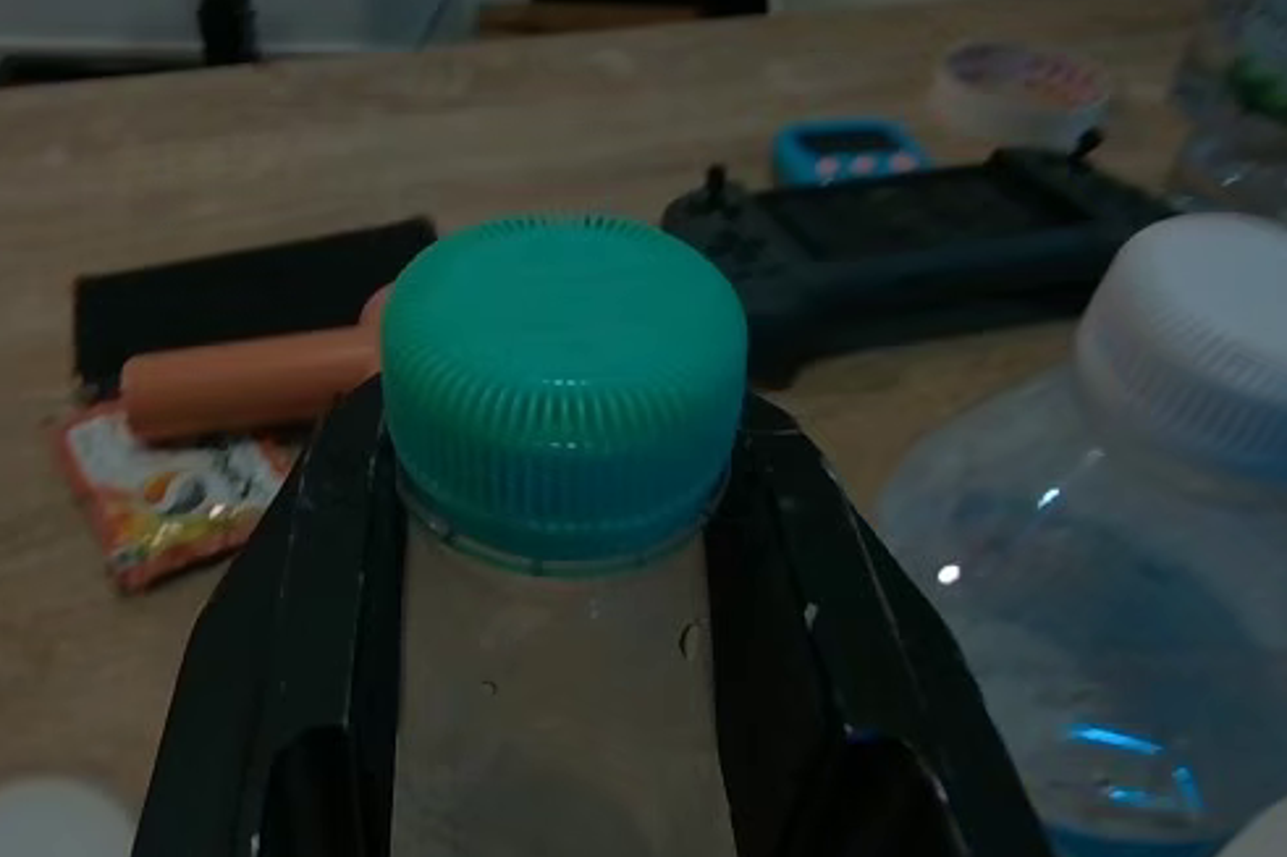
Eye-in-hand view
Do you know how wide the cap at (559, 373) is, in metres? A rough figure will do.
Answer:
~0.03 metres.
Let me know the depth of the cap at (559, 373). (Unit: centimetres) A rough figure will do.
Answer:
~7 centimetres.
